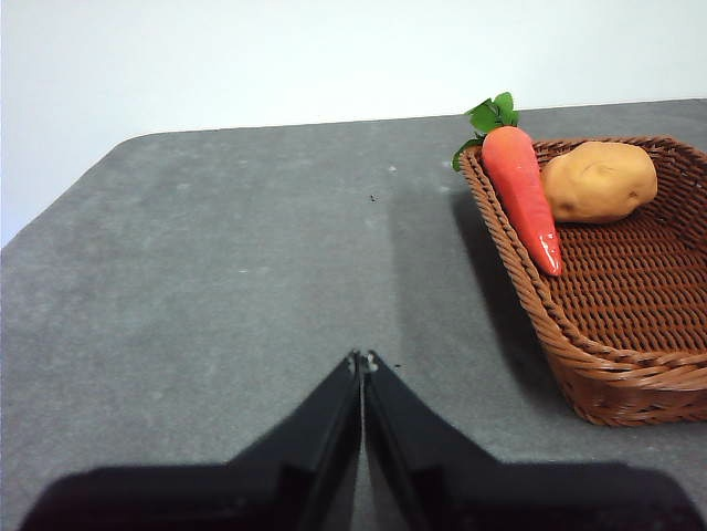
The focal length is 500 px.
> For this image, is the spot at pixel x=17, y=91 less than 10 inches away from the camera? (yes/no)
no
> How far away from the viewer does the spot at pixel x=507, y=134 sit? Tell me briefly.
Somewhere near 15.8 inches.
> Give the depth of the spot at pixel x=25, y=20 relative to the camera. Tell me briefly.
Roughly 24.5 inches from the viewpoint.
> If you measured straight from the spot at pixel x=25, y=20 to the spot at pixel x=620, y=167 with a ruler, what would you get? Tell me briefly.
Around 27.5 inches, point to point.
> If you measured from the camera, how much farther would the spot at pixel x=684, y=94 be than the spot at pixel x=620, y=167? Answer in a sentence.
That's about 14.2 inches.
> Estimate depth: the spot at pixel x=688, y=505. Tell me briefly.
2.1 inches or so.
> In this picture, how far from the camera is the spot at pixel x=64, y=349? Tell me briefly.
12.6 inches or so.
